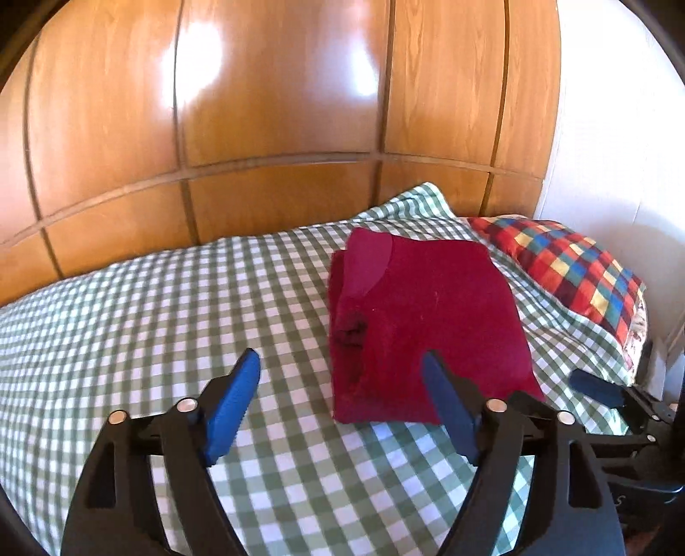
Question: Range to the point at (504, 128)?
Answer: The camera is 0.566 m from the point at (504, 128).

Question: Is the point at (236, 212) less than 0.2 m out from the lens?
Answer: No

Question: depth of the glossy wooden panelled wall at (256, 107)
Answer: 0.374 m.

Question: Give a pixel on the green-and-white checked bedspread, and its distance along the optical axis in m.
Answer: (150, 308), 0.303 m

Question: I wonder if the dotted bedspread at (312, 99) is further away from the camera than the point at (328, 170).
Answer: I'd need a view that shows the dotted bedspread, and this one doesn't.

